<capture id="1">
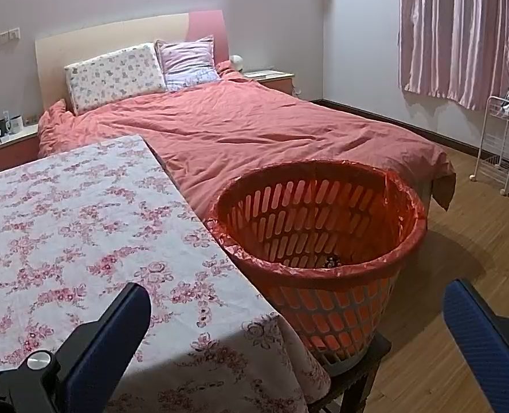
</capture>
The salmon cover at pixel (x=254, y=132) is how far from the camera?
About 1.44 m from the camera.
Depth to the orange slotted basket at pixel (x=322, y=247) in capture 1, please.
0.60 m.
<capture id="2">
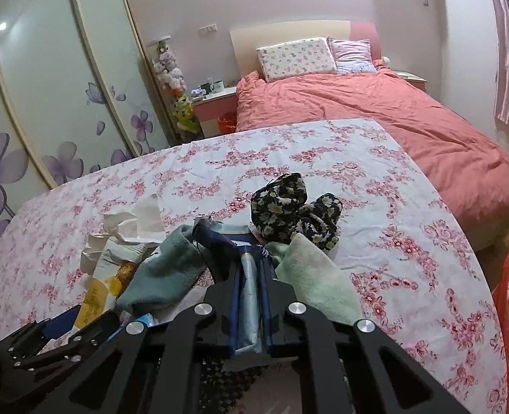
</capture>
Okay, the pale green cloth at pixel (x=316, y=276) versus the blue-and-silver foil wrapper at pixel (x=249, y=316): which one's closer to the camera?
The blue-and-silver foil wrapper, I think.
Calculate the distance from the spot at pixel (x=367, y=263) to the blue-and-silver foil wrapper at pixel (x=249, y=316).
roughly 0.12 m
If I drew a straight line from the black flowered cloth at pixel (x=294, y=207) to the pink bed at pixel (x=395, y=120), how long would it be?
~1.06 m
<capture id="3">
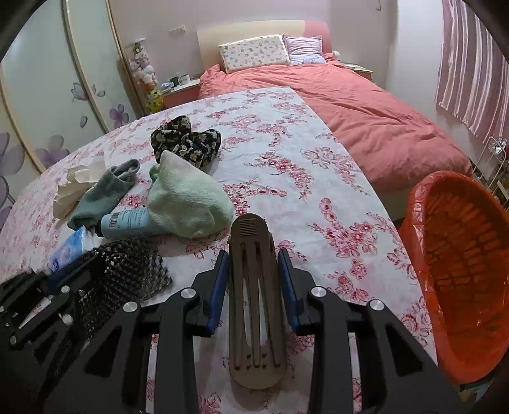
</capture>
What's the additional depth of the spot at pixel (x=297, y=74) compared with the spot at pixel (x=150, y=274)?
By about 1.22 m.
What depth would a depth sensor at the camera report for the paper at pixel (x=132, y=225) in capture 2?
Close to 0.20 m.
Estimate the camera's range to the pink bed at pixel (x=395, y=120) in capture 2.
I'd estimate 0.87 m.
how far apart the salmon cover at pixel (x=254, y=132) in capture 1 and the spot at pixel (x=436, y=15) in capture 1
About 1.79 m apart.
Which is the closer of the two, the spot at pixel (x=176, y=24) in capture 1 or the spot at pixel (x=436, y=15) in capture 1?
The spot at pixel (x=436, y=15) in capture 1 is closer to the camera.
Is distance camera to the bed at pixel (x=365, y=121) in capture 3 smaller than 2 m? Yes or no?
yes
